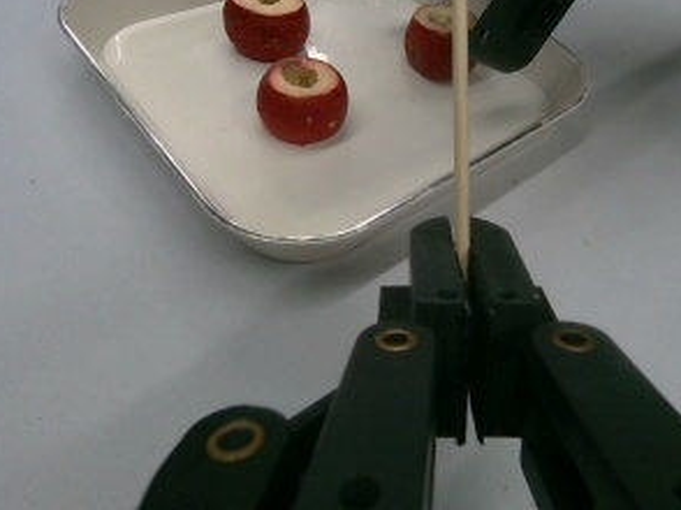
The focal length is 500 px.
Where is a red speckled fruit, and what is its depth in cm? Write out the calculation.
Position in the image: (265, 8)
Edges: (223, 20), (309, 20)
Apparent size = 309 - 223 = 86 px
True size ≈ 3.0 cm
Depth = focal length × true size / apparent size = 500 × 3.0 / 86 = 17.4 cm
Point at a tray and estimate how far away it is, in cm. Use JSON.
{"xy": [306, 200], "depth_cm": 15.3}
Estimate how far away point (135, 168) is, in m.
0.155
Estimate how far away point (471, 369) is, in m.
0.084
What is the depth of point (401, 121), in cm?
18.2
